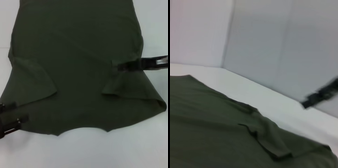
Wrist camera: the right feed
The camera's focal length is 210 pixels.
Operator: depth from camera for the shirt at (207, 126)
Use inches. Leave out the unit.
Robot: 19.6
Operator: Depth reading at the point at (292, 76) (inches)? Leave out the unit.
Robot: 40.0
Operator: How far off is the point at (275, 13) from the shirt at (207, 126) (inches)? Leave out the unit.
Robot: 29.4
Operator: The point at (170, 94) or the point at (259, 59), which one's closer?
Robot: point at (170, 94)
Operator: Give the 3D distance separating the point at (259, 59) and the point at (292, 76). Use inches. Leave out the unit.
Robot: 8.3
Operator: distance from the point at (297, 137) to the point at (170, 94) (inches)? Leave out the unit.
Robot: 15.3
